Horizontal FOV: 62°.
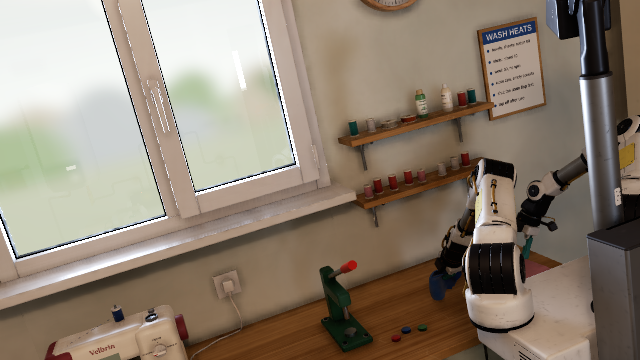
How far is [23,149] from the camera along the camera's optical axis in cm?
156.7

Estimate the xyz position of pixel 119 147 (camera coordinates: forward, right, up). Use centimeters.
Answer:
(165.0, -62.0, 10.0)

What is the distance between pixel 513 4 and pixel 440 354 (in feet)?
4.34

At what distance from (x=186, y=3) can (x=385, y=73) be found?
0.71 m

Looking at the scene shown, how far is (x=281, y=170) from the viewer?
5.722 feet

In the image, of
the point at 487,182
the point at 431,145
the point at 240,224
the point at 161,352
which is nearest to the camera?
the point at 487,182

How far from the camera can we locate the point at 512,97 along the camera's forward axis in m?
2.06

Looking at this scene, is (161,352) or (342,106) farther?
(342,106)

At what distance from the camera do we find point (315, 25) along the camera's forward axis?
1.79 meters

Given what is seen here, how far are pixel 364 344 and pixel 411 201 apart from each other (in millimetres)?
622

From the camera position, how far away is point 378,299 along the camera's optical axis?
6.094 feet

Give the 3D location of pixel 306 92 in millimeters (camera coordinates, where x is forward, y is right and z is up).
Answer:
(1738, -44, 285)

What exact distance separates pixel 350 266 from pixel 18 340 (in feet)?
3.53

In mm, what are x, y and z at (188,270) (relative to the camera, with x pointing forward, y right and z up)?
(1787, -440, -303)

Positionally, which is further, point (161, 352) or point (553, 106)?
point (553, 106)

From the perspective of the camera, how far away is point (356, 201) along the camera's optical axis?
1871mm

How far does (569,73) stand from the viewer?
2147mm

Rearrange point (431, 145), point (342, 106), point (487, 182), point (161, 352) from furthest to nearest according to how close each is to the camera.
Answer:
point (431, 145) > point (342, 106) > point (161, 352) > point (487, 182)

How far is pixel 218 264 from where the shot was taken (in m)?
1.82

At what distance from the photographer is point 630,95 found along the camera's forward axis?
2058 mm

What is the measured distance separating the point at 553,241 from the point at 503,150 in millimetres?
487

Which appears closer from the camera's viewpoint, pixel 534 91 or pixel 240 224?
pixel 240 224

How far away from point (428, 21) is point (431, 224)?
2.477 ft
